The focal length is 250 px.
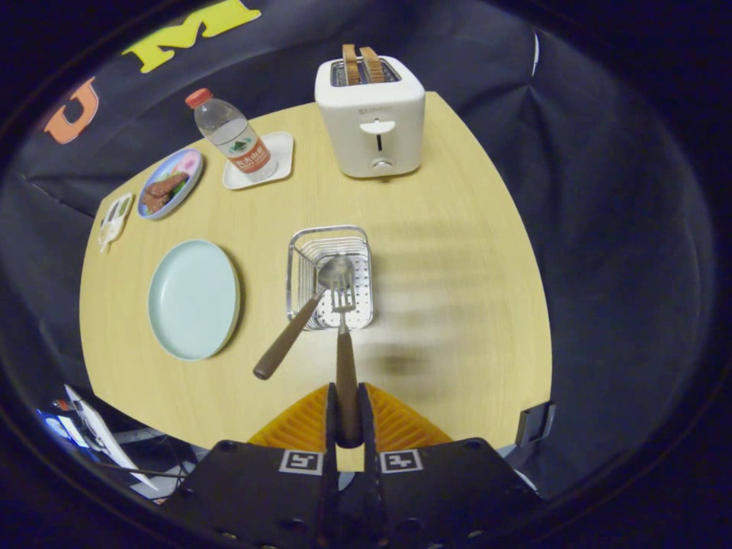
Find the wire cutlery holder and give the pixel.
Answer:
(365,297)

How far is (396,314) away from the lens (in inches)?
11.37

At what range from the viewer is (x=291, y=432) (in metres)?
0.077

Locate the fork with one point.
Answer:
(344, 335)

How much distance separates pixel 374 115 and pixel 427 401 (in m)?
0.375

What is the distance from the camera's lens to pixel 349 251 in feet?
0.875

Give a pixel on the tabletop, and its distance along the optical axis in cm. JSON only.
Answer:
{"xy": [464, 252], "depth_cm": 30.0}

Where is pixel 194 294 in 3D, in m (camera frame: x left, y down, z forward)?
(0.262, 0.035, 0.310)

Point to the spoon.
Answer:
(300, 320)

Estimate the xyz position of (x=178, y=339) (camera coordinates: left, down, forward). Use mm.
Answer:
(294, 118, 290)

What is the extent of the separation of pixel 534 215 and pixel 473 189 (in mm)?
494

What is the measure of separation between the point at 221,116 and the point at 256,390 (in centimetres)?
41.1

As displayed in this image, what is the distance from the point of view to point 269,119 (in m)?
0.403

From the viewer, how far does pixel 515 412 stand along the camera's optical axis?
0.237m

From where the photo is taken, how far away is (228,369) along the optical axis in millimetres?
283

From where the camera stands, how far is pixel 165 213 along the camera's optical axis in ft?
1.124

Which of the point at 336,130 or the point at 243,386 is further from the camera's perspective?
the point at 243,386

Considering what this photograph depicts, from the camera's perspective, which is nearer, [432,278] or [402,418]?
[402,418]

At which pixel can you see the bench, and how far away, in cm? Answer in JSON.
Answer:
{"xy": [449, 305], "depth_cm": 28.6}

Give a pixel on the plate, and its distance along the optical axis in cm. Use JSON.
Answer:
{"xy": [194, 299], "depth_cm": 30.8}

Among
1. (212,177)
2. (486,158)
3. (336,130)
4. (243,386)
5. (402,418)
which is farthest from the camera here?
(212,177)

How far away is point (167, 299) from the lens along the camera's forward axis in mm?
309

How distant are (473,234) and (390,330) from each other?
18.0 centimetres
